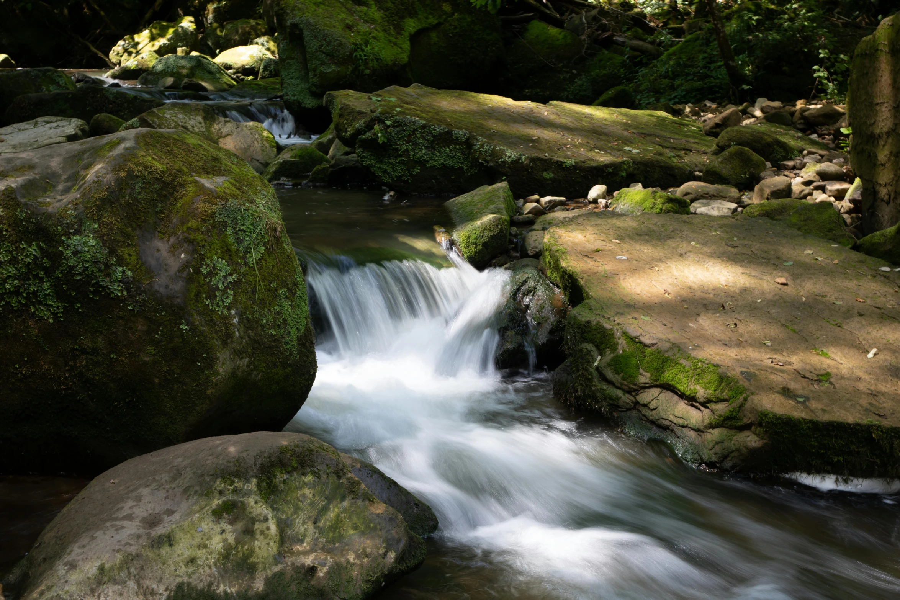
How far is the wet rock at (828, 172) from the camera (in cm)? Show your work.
Edges: (815, 171), (843, 171)
Physical size: about 32.5 cm
Apparent size = 843 - 815 = 28 px
Focal length: about 660 px
Distance = focal length * physical size / apparent size = 660 * 32.5 / 28 = 766.1 cm
